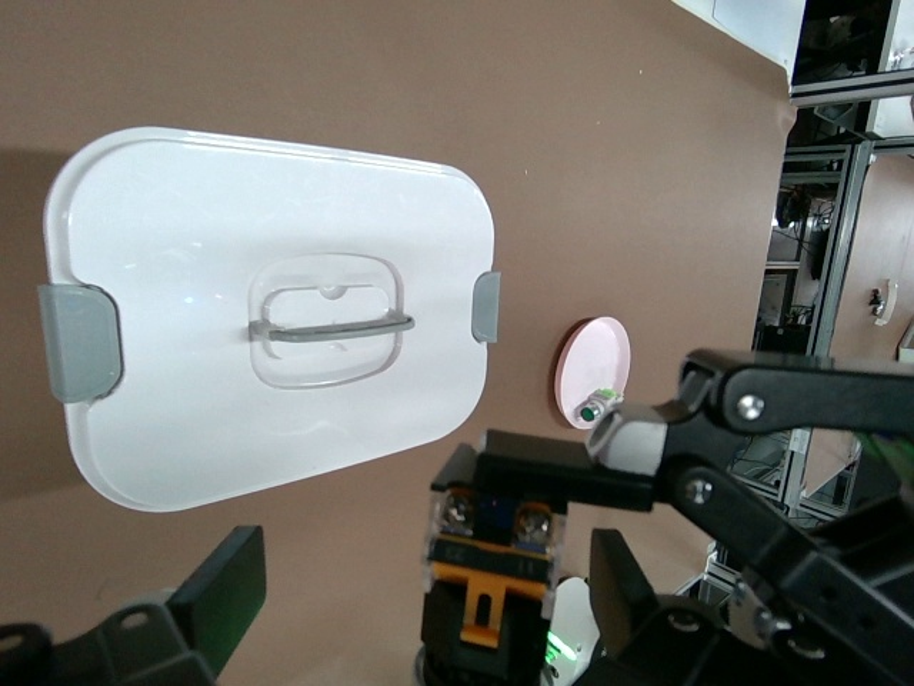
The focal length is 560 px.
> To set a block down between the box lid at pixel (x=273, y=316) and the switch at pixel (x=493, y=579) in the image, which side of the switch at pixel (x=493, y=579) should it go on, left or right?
left
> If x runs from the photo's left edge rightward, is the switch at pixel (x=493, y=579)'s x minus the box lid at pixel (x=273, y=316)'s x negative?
no
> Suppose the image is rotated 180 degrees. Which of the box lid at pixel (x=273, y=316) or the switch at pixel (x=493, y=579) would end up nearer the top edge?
the switch
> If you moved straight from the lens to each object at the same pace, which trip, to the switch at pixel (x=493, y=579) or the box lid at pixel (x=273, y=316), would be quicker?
the switch
